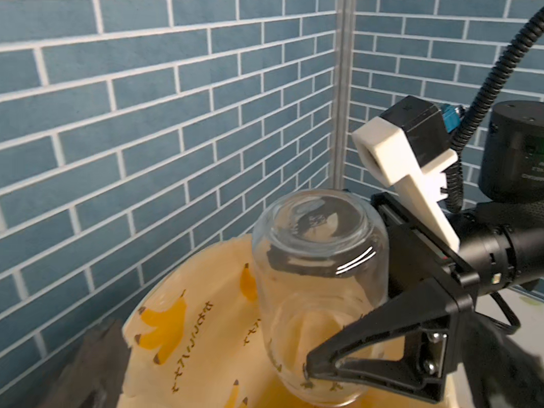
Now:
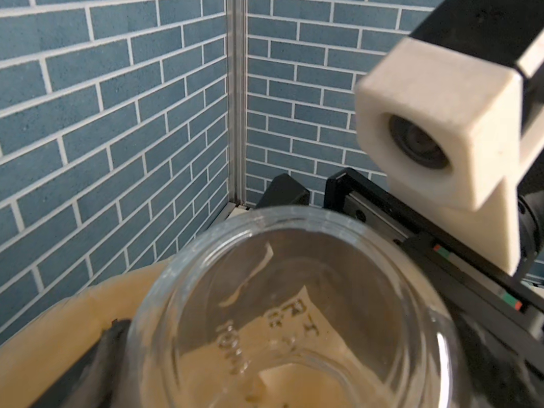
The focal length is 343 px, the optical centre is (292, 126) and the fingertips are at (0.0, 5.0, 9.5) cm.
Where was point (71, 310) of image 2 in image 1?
[219, 250]
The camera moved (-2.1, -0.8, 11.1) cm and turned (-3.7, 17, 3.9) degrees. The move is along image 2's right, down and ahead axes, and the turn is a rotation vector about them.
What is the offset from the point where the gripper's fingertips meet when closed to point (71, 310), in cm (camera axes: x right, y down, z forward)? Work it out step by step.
Same point in image 1: (219, 250)
Lens distortion: small
Without the rotation = (219, 250) rotated by (3.7, -17, -3.9) degrees = (114, 246)
Parallax in y = 246 - 310 = -64 px
Pixels from centre = 246 - 126 = 120 px
Depth = (focal length * move down - pixels from centre * move ahead) / parallax = (343 * (-0.8) - 120 * 11.1) / (-64) = (-274.4 - 1332) / (-64) = -1606.4 / (-64) = 25.1 cm
Right of the camera ~ -16.2 cm
Down from the camera ~ 12.6 cm
Offset = (right, down, depth) - fingertips = (-16.2, 12.6, 25.1) - (0.0, 5.0, 9.5) = (-16.2, 7.6, 15.6) cm
Between the fingers? no
